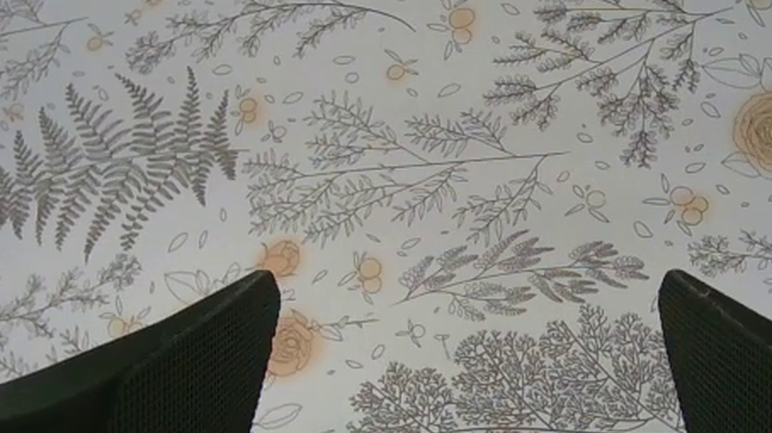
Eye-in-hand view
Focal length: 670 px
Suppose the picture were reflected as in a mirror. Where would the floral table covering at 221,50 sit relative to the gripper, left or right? right
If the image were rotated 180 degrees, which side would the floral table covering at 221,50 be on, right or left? right
